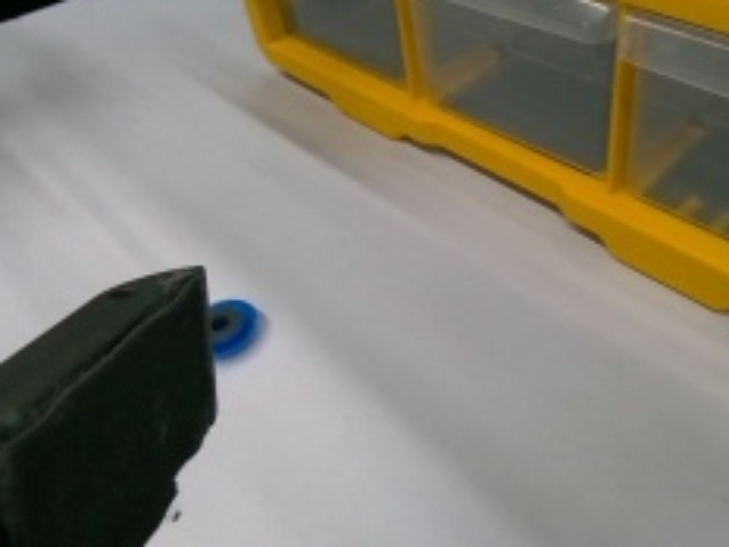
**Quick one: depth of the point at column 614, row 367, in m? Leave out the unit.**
0.239

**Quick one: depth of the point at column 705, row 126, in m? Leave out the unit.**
0.221

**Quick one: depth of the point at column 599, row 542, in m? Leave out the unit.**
0.198

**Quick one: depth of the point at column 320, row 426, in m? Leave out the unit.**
0.249

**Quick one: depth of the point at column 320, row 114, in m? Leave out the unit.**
0.398

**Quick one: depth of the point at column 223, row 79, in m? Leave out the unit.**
0.447

